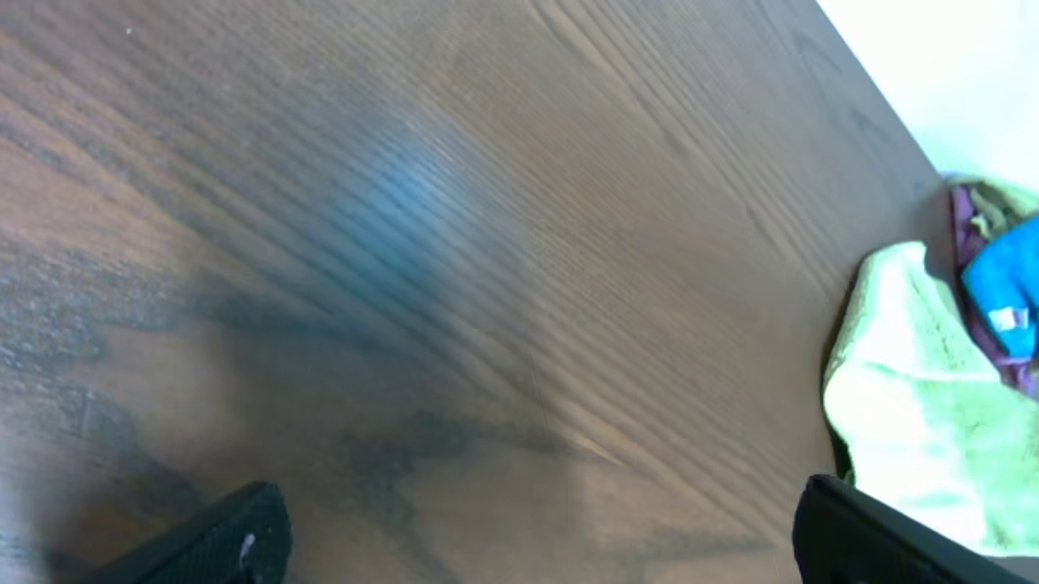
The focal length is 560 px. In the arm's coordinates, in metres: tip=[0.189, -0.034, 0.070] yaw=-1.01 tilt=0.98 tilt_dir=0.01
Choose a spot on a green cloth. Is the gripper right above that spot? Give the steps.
Green cloth: at (928, 410)
Going straight down, the gripper lands at: (342, 501)
Offset right in the picture ≈ 0.403 m
Offset up in the picture ≈ 0.064 m
Picture right, in the arm's axes = (cos(yaw), sin(yaw)) = (cos(-1.01), sin(-1.01)) = (0.532, -0.847)
Picture up, in the arm's axes = (-sin(yaw), cos(yaw)) = (0.847, 0.532)
Move = offset right * picture right + offset up * picture up = 0.403 * (0.532, -0.847) + 0.064 * (0.847, 0.532) = (0.269, -0.307) m
Goal = tip + move = (0.189, -0.034) + (0.269, -0.307) = (0.458, -0.341) m
Length of the move = sqrt(0.269^2 + (-0.307)^2) = 0.408 m
Lined up (within 0.02 m)? 0.408 >= 0.02, so no
